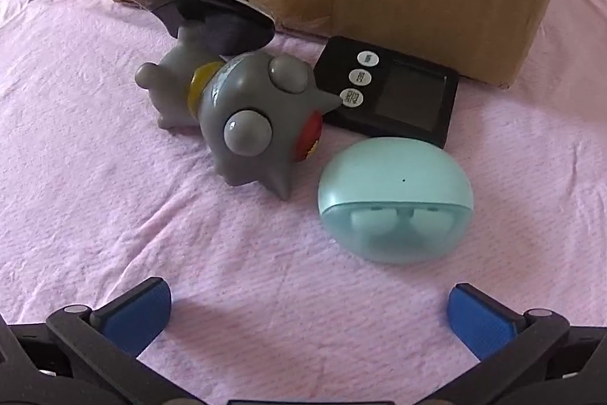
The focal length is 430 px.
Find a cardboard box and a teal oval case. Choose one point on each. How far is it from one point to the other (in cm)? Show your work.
Cardboard box: at (461, 2), depth ≈ 17.0 cm
Teal oval case: at (394, 199), depth ≈ 15.1 cm
Offset across the image ≈ 9.4 cm
Depth offset = 17.0 − 15.1 = 1.9 cm
Total distance = √(offset across the image² + depth offset²) = √(9.4² + 1.9²) = 9.6 cm
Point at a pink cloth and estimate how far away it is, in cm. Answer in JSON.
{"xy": [25, 187], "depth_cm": 17.3}
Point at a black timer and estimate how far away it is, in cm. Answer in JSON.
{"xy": [390, 93], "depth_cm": 19.3}
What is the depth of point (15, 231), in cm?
16.1
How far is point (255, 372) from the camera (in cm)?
13.6
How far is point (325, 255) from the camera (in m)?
0.160
